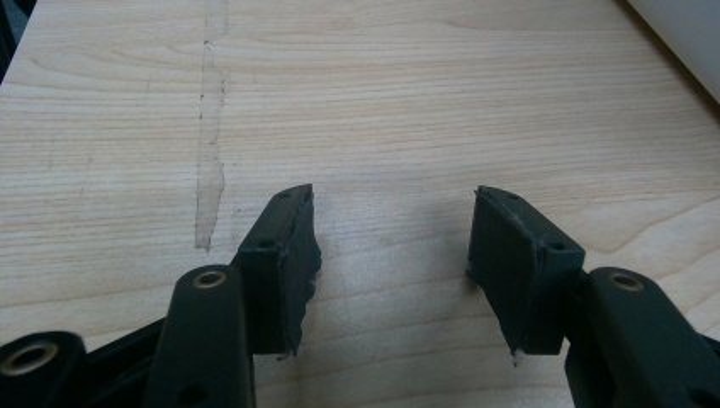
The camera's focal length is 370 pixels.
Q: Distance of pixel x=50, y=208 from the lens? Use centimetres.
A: 11.7
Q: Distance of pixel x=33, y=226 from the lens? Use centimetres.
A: 11.4
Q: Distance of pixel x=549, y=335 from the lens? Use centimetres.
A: 7.5
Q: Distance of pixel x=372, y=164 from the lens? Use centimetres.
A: 13.3
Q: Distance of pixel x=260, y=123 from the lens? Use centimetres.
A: 13.5
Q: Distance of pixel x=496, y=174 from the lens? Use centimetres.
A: 13.1
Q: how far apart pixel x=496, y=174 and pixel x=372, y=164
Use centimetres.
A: 4.4
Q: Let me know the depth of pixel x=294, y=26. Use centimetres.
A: 16.1
